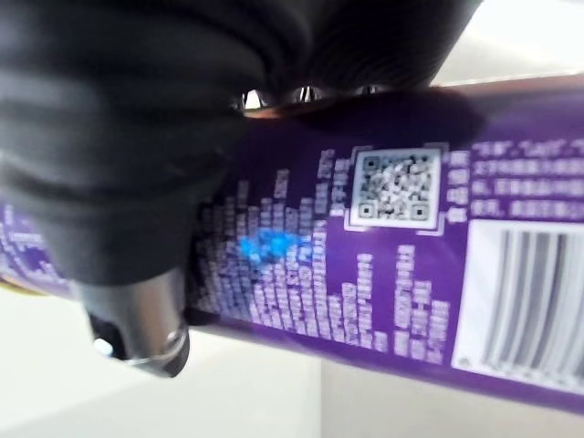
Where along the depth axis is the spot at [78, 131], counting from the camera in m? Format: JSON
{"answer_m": 0.043}
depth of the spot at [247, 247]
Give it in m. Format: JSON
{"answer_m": 0.067}
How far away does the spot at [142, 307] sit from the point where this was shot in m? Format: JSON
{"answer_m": 0.066}
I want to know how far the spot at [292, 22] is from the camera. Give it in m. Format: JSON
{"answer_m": 0.050}
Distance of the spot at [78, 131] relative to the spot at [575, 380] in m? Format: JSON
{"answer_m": 0.098}
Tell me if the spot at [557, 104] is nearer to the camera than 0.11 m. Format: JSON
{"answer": true}
